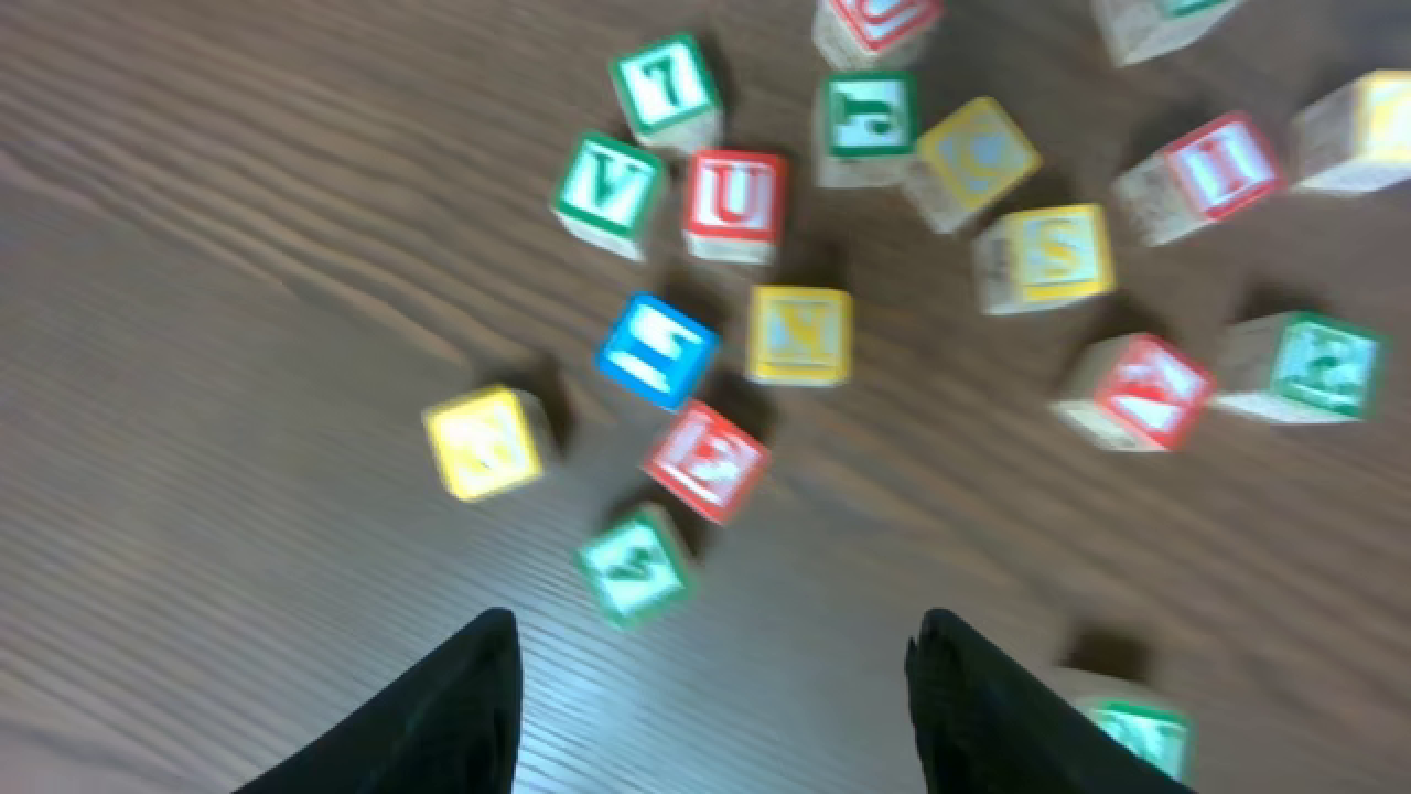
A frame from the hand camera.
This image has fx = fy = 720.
Do you know how wide the blue-framed cube seen at <658, 349> is?
about 1.3 inches

depth of the pale-yellow-topped wooden cube seen at <977, 157>
about 9.3 inches

For this image, determine the depth of the blue-framed cube seen at <658, 349>.
about 9.3 inches

